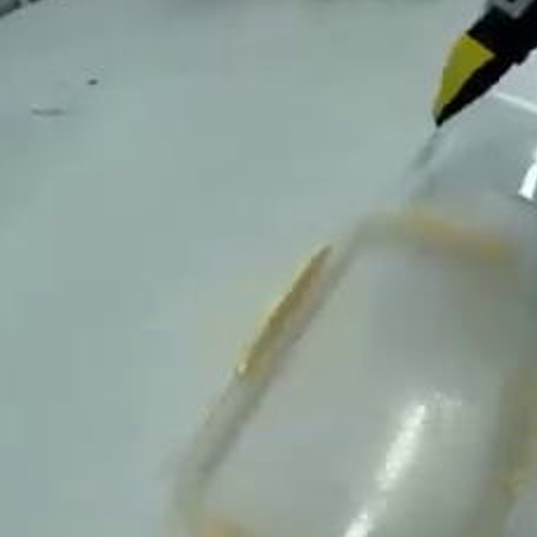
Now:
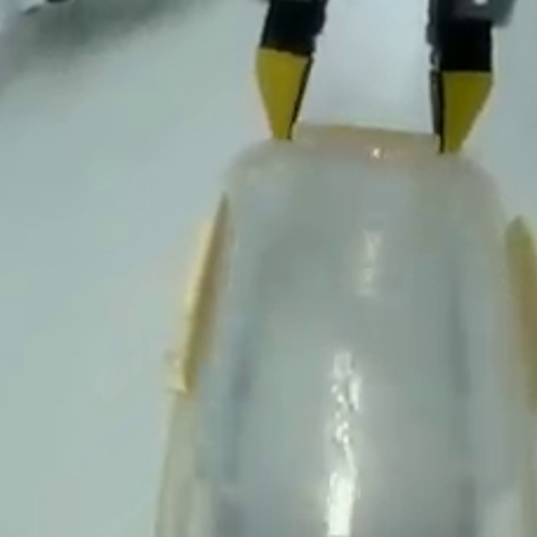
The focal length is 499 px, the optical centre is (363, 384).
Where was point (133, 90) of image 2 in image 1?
[384, 17]
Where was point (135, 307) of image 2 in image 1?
[385, 90]
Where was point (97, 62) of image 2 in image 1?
out of view
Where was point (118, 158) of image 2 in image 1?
[376, 39]
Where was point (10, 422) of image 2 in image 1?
[276, 106]
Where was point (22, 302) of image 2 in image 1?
[297, 70]
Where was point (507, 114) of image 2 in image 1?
out of view
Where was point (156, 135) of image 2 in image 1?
[403, 38]
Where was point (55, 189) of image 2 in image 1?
[326, 38]
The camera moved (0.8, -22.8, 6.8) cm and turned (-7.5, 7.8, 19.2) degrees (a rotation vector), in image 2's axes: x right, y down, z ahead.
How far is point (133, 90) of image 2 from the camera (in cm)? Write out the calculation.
Same point in image 1: (384, 17)
Lens distortion: too large to triangulate
Estimated depth ≈ 35.6 cm
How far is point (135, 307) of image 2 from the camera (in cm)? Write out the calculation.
Same point in image 1: (385, 90)
Lens distortion: too large to triangulate
Estimated depth ≈ 25.0 cm
